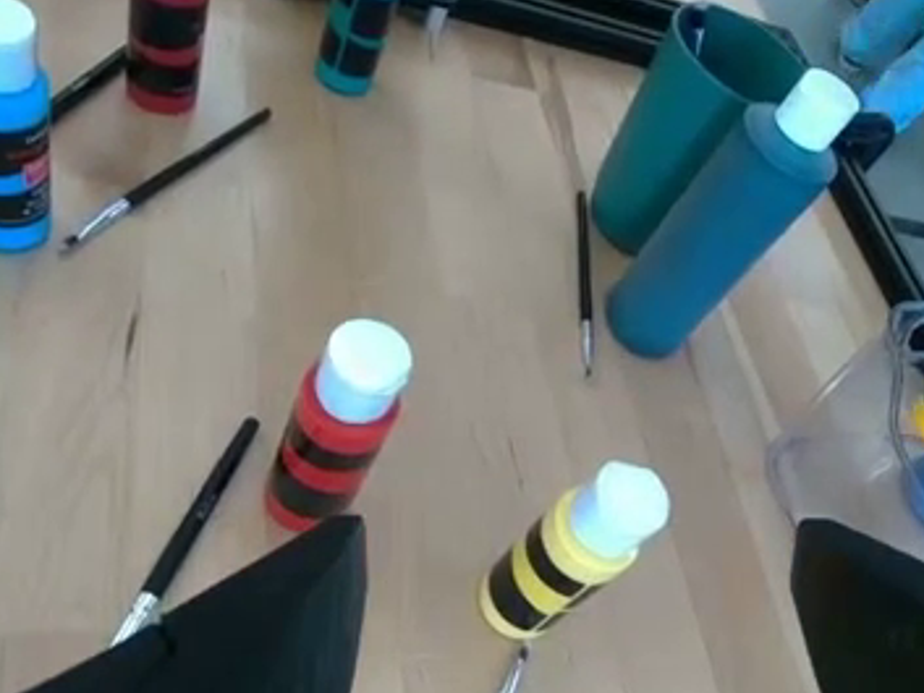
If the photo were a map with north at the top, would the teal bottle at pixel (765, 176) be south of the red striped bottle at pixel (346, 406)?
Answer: no
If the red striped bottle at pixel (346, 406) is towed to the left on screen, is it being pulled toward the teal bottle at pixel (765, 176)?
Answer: no
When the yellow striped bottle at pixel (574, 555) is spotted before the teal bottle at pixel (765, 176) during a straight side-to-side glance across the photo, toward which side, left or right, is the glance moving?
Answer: right
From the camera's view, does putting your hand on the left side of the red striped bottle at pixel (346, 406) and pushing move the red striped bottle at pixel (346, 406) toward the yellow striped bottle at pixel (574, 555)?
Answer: yes
